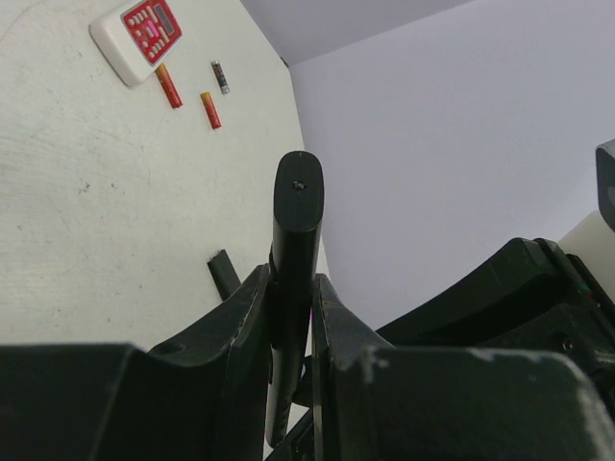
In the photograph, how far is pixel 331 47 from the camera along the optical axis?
91.9 cm

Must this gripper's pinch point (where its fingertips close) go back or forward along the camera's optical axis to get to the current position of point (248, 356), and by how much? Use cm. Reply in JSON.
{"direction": "back", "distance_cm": 8.2}

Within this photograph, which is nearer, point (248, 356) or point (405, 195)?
point (248, 356)

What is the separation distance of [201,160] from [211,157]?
29 millimetres

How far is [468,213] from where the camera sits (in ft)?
2.616

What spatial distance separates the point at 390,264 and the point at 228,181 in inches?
19.00

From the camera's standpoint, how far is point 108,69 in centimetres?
30.6

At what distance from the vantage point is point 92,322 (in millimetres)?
241

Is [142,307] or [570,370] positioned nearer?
[570,370]

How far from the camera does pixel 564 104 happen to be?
758mm

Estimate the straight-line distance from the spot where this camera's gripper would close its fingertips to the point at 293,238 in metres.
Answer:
0.049

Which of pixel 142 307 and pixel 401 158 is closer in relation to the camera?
pixel 142 307

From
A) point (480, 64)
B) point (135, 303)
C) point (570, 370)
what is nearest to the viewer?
point (570, 370)

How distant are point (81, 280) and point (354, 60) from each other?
853 mm

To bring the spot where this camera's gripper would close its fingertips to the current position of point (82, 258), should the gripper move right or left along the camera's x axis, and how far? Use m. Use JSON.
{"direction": "left", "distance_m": 0.141}

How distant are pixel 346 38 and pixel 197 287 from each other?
77.2 centimetres

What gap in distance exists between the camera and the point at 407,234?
0.833 metres

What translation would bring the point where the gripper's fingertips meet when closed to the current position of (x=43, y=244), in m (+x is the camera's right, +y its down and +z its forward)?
(-0.150, -0.011, 0.072)

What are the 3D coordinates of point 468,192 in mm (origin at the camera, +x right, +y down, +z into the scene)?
(347, -90, 801)

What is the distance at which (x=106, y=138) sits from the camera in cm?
28.8

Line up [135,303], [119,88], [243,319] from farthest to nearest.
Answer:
[119,88]
[135,303]
[243,319]

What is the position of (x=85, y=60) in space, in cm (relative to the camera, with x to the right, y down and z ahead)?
(-16.8, -13.3, 28.5)

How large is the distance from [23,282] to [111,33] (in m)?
0.210

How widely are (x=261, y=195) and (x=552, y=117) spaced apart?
0.627m

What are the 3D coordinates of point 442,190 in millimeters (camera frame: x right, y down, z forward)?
(297, -96, 819)

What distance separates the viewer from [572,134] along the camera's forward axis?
0.749 metres

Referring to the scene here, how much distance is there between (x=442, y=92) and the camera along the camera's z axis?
2.747 feet
